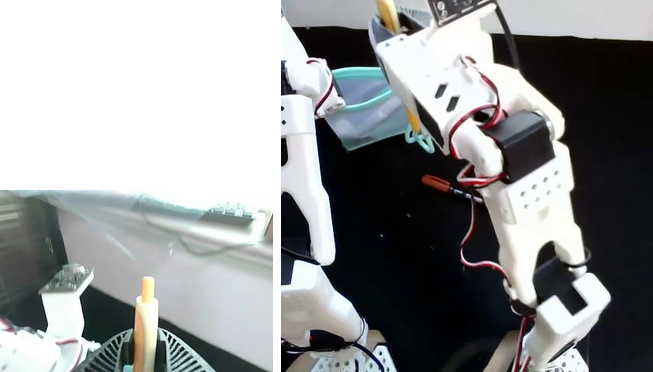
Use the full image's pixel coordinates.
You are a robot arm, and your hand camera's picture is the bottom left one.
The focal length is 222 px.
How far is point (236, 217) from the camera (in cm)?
36.4
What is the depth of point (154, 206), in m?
0.409
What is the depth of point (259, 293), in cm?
41.1
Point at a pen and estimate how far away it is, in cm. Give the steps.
Pixel: (145, 320)
Endpoints: (133, 347), (156, 348)
Apparent size = sqrt((156 - 133)**2 + (348 - 347)**2) = 23 px
Real size ~ 1.3 cm
Distance = focal length * real size / apparent size = 222 * 1.3 / 23 = 12.5 cm
